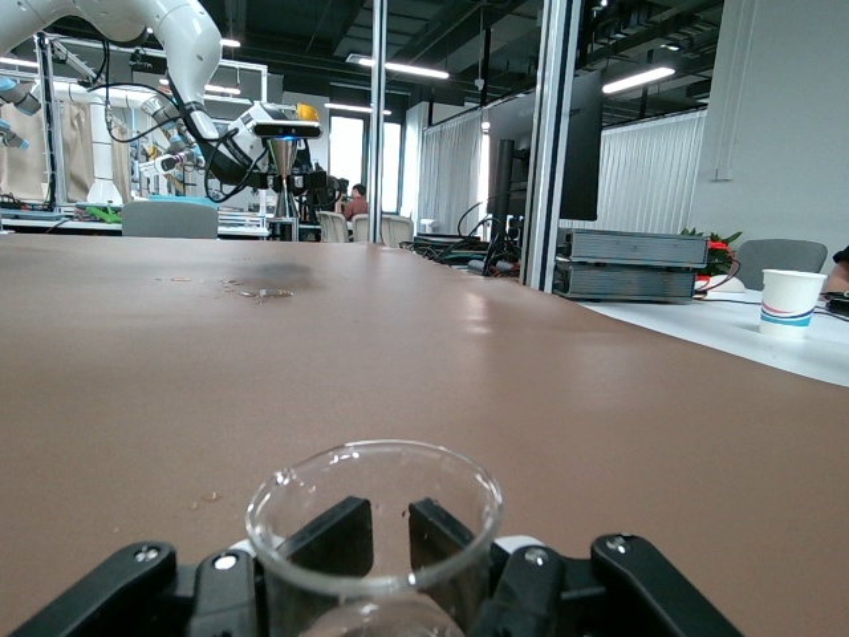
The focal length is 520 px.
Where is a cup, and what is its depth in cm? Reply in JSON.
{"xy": [373, 534], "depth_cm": 13.4}
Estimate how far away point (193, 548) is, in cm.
18.0
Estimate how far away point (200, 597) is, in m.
0.100
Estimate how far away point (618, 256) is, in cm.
89.3
